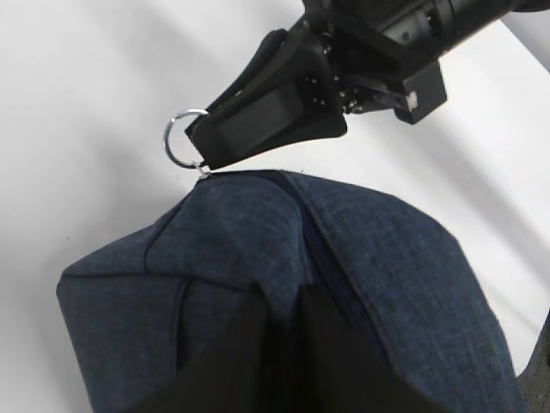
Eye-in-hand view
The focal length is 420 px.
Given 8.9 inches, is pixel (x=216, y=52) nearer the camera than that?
no
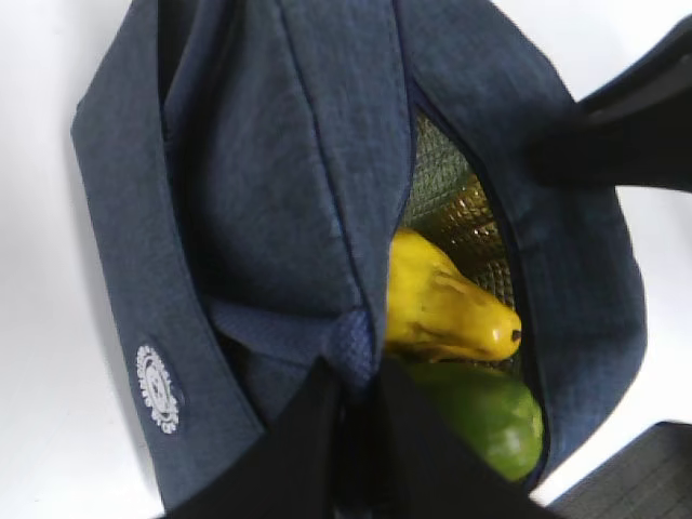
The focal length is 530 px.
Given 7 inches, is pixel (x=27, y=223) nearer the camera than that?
no
